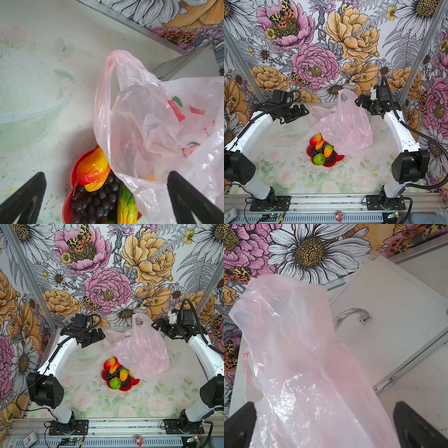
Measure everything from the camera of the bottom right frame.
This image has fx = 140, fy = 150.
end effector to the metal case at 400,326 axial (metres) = 0.112
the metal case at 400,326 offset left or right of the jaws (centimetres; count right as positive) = +10.1
